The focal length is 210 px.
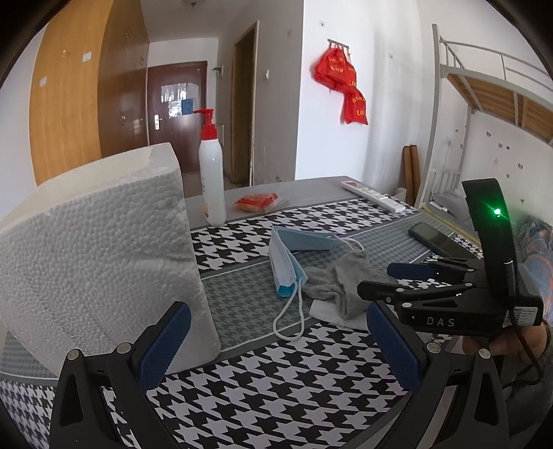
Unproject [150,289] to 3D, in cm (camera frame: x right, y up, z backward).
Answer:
(-6.8, -2.6, -9.7)

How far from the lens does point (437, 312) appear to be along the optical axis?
10.4 centimetres

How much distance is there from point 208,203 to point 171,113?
356.6 cm

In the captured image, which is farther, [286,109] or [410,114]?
[410,114]

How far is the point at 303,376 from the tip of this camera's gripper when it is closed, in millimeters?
88

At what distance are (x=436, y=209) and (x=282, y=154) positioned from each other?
121.7 centimetres

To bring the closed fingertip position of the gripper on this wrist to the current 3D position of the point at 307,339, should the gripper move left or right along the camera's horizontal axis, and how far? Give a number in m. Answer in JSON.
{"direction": "right", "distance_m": 0.028}

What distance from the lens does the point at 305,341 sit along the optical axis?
0.185 m

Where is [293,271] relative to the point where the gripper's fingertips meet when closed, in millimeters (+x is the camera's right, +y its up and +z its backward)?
(17, 1, -93)

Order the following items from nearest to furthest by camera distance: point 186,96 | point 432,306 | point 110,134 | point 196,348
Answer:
point 432,306 < point 196,348 < point 110,134 < point 186,96

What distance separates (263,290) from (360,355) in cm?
12.9

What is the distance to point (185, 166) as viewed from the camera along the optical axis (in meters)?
3.351

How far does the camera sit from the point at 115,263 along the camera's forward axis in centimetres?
7.9

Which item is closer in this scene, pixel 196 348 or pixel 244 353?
pixel 196 348

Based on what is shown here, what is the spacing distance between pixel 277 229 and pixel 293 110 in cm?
130.6

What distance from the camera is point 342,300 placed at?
20.6 cm

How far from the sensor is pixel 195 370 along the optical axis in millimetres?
152

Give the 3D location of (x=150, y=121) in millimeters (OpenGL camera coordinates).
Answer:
(-2104, 1964, -2628)

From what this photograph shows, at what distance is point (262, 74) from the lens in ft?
4.777

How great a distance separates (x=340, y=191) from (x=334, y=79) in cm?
107.2

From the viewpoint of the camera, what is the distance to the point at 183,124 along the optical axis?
294.9 centimetres

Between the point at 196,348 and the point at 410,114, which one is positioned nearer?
the point at 196,348

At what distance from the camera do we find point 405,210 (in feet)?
1.533

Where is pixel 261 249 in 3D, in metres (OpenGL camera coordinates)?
(-0.024, -0.013, -0.310)

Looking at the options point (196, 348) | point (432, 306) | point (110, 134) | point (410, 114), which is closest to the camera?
point (432, 306)

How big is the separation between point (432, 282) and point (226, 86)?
320.6 cm

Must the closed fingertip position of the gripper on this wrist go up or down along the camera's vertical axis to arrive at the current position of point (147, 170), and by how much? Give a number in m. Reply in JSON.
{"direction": "up", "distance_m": 0.068}
